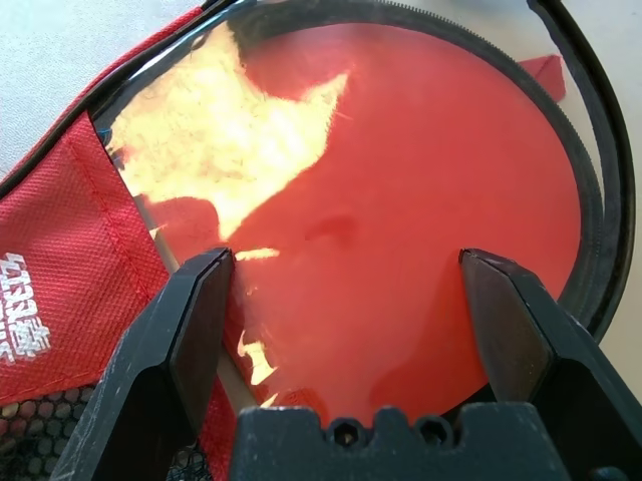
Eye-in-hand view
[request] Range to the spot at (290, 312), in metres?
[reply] Approximately 0.122 meters.
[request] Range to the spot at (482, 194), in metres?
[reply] Approximately 0.137 meters.
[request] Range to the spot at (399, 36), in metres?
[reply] Approximately 0.161 meters.
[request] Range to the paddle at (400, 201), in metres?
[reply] Approximately 0.135 meters.
